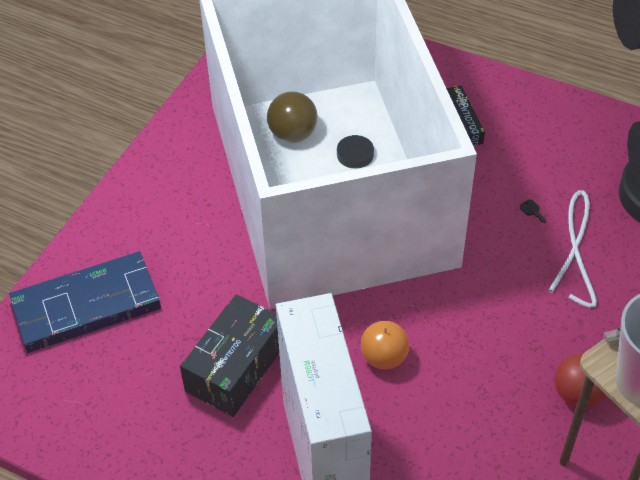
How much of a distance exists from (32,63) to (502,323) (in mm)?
1867

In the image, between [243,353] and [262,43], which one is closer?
[243,353]

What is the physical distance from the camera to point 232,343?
138.2cm

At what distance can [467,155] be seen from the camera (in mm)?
1350

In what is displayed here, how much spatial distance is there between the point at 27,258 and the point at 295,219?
1361mm

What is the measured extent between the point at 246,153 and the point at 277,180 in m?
0.261

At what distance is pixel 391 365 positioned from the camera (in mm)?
1400

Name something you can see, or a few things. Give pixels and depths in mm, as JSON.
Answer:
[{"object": "box", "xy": [322, 392], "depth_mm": 1166}]

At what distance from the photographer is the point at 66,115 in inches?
111.93

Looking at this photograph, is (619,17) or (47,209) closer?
(619,17)

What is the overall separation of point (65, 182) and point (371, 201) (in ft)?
4.898

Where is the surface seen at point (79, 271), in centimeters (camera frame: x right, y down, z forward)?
(-31.3, 4.1, 150.1)

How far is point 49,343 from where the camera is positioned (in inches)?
57.13

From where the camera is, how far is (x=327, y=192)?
1336mm

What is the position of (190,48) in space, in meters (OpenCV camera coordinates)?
(-0.335, -0.496, 2.987)

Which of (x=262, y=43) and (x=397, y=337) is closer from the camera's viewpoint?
(x=397, y=337)

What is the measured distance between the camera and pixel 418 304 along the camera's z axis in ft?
4.879

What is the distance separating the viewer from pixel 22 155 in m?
2.762
